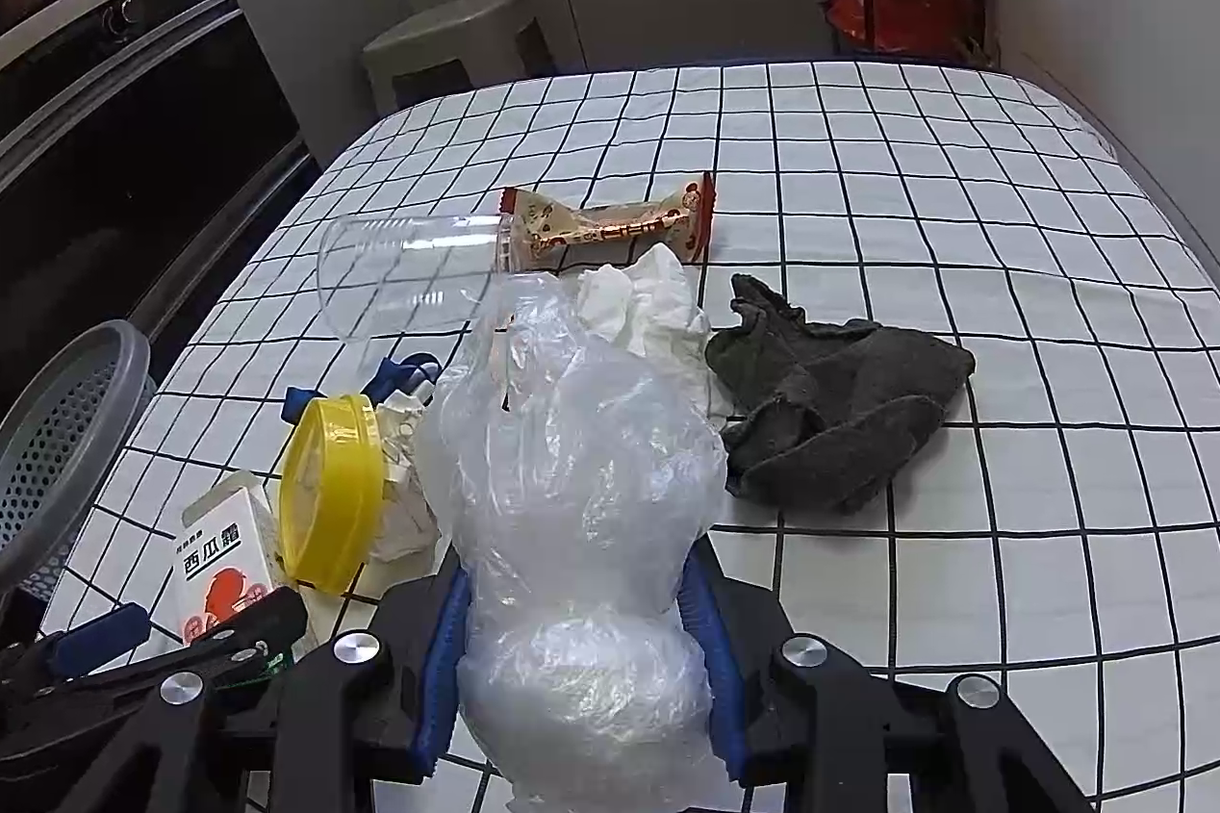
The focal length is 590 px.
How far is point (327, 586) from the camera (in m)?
0.192
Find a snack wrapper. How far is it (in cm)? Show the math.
Position in the image: (604, 223)
Endpoints: (511, 231), (711, 216)
Size in the image = sqrt((711 - 511)^2 + (231 - 216)^2) = 201 px
True size ≈ 9.9 cm
Distance from the camera = focal length * true size / size in the image = 590 * 9.9 / 201 = 29.1 cm
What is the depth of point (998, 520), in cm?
16.3
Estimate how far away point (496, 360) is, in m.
0.117
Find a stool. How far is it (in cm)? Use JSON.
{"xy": [461, 35], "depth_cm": 82.3}
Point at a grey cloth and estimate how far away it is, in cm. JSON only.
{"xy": [835, 399], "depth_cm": 18.4}
